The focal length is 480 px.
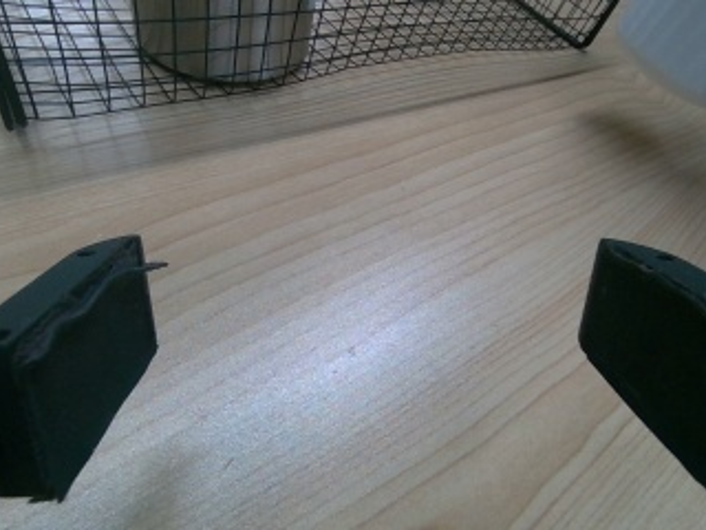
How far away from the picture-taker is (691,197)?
0.263m

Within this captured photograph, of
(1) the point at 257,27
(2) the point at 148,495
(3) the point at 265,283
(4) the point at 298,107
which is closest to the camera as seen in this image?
(2) the point at 148,495

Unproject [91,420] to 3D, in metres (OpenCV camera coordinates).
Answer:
(-0.040, 0.024, 0.071)

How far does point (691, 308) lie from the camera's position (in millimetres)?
73

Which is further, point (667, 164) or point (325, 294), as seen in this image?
point (667, 164)

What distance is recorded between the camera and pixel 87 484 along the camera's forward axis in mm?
116

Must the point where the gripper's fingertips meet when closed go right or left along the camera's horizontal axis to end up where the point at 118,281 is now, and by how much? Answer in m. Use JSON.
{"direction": "left", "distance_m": 0.045}

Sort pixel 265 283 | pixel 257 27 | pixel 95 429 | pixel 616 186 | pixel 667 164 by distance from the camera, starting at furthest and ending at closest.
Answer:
pixel 667 164 > pixel 616 186 > pixel 257 27 > pixel 265 283 > pixel 95 429

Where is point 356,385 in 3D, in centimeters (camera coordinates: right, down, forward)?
(0.1, 3.7, 14.9)

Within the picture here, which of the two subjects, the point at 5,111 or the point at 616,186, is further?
the point at 616,186

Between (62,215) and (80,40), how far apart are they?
112 millimetres

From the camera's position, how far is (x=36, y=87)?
197 millimetres

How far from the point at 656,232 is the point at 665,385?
18.6cm

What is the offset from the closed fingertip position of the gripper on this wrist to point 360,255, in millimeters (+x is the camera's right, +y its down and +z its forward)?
(-4, -6, 70)

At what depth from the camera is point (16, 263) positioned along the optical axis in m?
0.147

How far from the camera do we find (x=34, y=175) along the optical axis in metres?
0.169

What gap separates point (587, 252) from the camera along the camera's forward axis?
0.214 meters

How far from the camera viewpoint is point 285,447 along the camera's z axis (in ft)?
0.434

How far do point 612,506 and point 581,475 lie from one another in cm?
1.1

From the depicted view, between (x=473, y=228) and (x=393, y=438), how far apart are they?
0.332 ft

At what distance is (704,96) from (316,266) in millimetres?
201

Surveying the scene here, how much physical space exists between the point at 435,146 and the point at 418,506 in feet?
0.540

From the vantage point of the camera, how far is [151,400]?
13.1cm

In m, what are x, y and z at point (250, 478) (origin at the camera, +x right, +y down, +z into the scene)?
(-0.027, 0.056, 0.126)

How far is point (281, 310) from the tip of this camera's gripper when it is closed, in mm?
58

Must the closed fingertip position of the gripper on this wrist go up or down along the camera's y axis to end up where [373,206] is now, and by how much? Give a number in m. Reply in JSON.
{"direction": "up", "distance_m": 0.026}

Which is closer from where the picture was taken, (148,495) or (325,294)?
(148,495)
